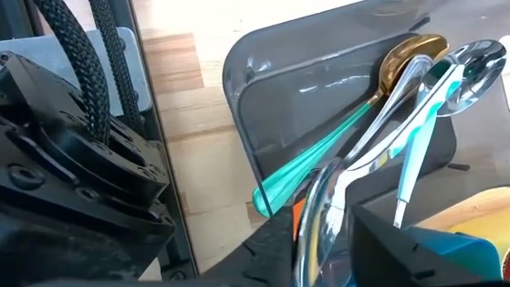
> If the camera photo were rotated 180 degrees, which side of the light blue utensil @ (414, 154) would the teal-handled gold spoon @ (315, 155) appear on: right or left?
right
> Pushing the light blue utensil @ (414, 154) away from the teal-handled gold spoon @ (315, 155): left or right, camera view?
right
